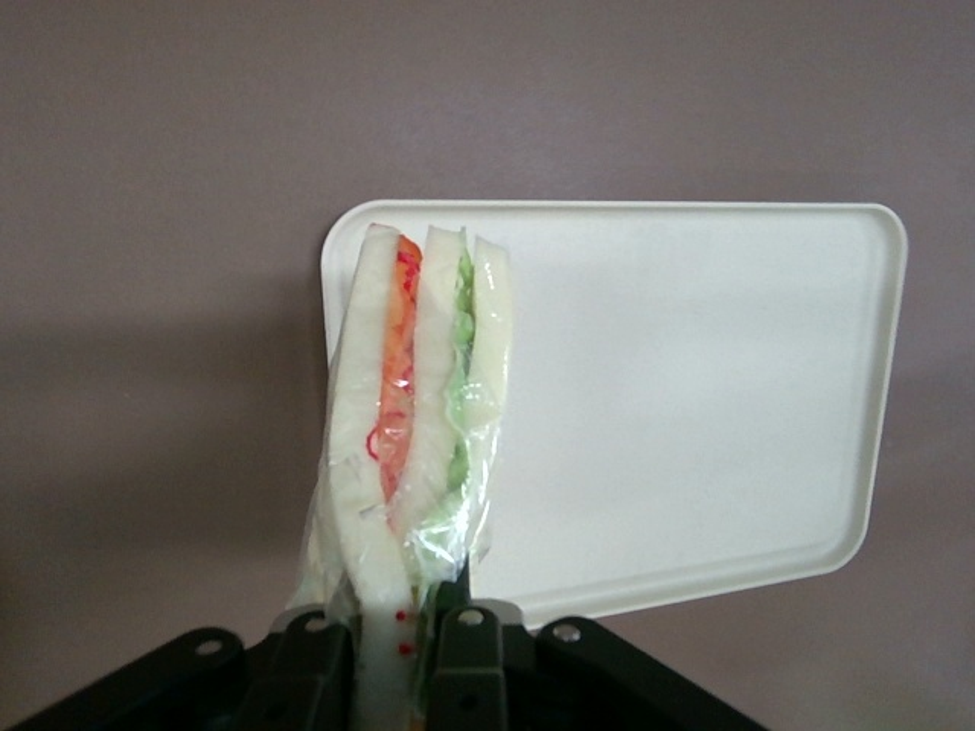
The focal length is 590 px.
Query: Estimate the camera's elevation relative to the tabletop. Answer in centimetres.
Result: 32.8 cm.
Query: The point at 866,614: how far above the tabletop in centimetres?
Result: 0.0 cm.
